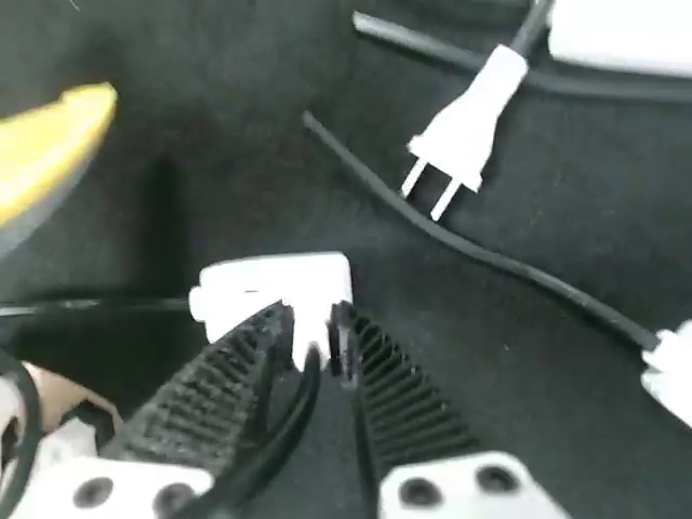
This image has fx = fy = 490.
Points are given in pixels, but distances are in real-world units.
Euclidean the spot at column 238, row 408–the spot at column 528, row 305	114 mm
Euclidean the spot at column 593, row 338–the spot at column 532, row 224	44 mm
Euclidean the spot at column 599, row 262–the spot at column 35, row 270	216 mm
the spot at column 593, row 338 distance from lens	168 mm
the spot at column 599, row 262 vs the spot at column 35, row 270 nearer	The spot at column 599, row 262
